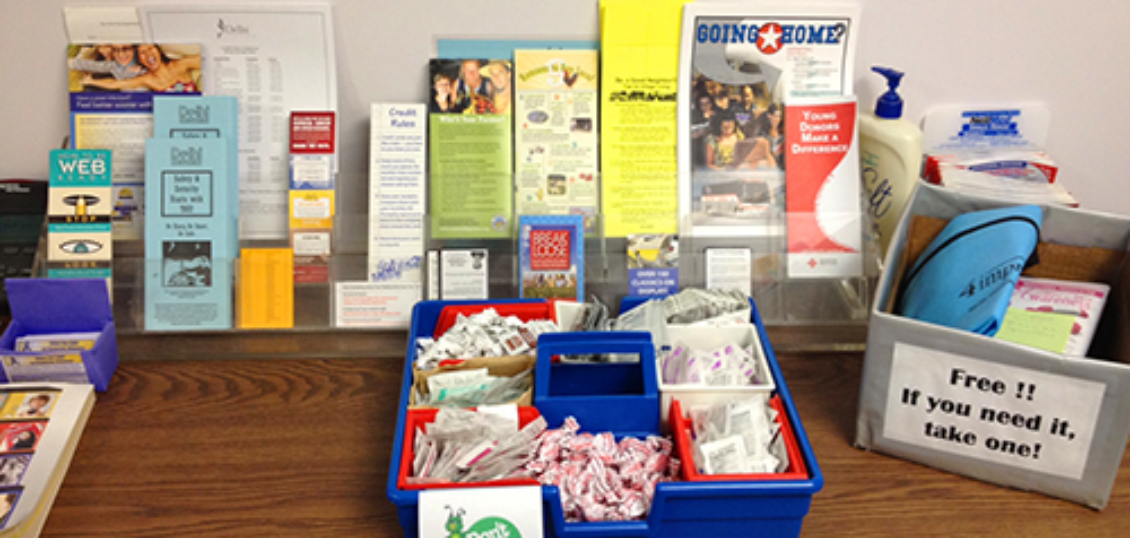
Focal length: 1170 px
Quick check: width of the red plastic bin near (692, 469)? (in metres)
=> about 0.12 m
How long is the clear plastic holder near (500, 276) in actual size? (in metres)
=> about 0.85 m
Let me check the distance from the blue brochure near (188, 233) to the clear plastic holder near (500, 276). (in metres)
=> about 0.35 m
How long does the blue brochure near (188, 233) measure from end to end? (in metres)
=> about 0.21 m
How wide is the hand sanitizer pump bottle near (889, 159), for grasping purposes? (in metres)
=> about 0.07 m
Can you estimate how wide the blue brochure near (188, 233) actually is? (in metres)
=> about 0.10 m
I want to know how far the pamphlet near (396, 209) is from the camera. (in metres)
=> about 1.31 m
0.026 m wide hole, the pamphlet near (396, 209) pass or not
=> no
